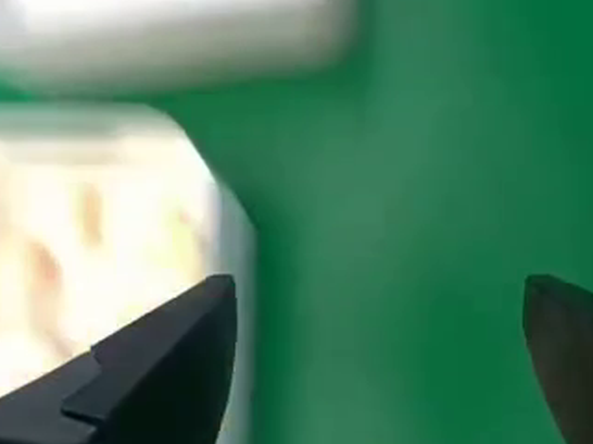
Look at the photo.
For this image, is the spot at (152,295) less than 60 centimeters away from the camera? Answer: yes
